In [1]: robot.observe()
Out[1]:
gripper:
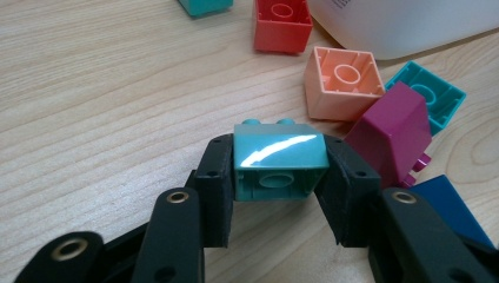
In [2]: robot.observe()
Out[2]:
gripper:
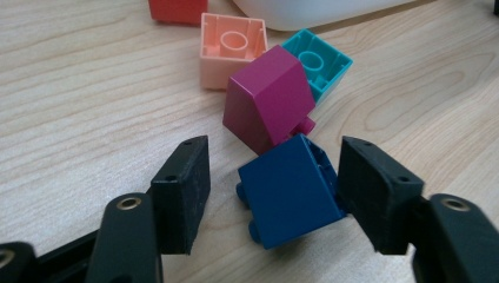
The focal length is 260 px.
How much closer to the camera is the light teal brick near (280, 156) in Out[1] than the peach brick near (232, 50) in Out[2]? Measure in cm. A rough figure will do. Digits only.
4
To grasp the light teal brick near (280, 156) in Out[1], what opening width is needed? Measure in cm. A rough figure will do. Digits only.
3
